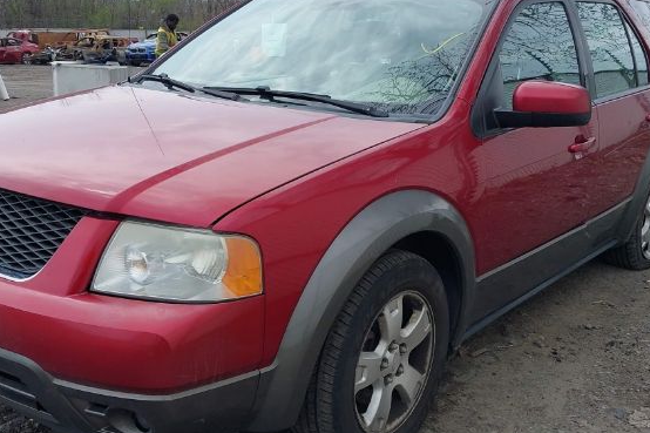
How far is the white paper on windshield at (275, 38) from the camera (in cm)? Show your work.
Edge pixels: (274, 22), (274, 57)
True span ≈ 16.2 cm
Span in the image = 57 - 22 = 35 px
Focal length ≈ 770 px
Depth = focal length * true span / span in the image = 770 * 16.2 / 35 = 356.4 cm
